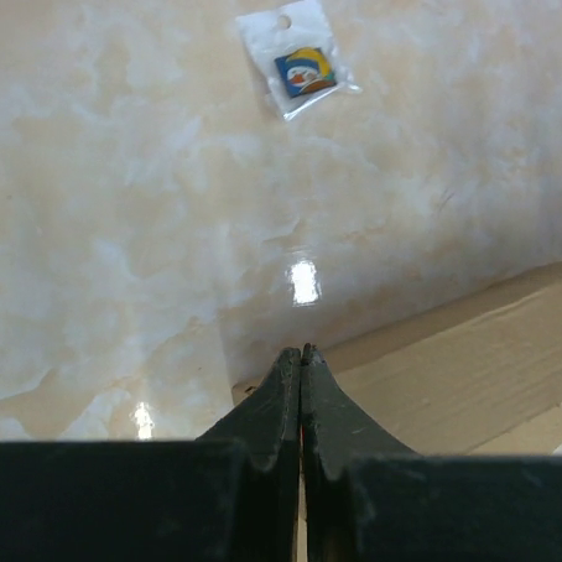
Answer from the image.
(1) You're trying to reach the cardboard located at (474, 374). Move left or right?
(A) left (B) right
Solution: (B) right
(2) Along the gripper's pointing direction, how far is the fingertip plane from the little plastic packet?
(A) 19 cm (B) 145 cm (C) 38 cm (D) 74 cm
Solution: (A) 19 cm
